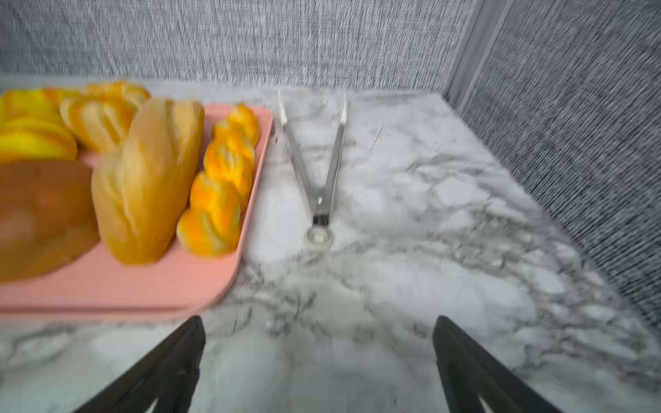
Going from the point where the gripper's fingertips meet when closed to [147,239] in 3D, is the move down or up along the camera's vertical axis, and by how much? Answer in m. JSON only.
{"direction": "up", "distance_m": 0.025}

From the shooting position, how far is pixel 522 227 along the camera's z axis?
0.706 ft

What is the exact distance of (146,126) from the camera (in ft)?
0.66

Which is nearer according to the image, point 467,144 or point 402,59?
point 467,144

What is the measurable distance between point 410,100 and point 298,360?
15.71 inches

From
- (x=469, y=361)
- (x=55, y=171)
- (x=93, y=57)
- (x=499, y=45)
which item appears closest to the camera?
(x=469, y=361)

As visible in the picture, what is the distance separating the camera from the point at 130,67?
1.417 ft

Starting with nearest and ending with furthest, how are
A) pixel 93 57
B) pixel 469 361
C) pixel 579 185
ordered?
pixel 469 361 < pixel 579 185 < pixel 93 57

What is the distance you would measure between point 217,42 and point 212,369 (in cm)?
46.5

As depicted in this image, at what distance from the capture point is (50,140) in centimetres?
21.7

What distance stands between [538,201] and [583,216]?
0.05m

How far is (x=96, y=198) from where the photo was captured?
0.15 m

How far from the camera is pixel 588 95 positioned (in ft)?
0.83

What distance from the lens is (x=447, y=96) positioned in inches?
17.84

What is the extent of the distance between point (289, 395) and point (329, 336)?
36 mm

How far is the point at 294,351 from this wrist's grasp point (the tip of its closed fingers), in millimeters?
60

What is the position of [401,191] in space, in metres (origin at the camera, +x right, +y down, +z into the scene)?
(0.085, -0.007, 0.241)

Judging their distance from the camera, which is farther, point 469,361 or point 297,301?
point 297,301

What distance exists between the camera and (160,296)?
0.506 feet

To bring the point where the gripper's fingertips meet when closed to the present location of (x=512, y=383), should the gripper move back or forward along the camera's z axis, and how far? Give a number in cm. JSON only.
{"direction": "back", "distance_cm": 3.3}

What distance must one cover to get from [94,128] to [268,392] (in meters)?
0.28

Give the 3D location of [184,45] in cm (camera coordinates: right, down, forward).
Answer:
(-24.4, -25.6, 41.3)

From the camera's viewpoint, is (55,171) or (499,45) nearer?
(55,171)

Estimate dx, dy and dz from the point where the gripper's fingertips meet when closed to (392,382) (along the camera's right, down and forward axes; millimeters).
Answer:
(42, 48, 38)

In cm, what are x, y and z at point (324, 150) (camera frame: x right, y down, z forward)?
(0.5, -5.6, 28.5)

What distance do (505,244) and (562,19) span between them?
11.24 inches

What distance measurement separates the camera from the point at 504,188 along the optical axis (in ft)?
0.82
